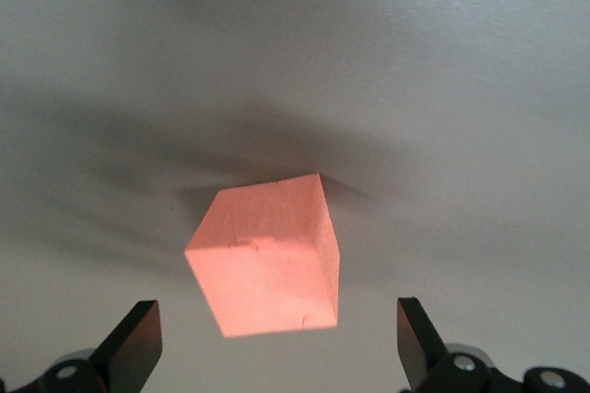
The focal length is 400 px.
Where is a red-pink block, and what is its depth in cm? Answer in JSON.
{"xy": [263, 247], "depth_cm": 18.7}
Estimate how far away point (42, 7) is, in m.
0.211
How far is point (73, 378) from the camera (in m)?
0.102
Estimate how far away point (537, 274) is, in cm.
26.0
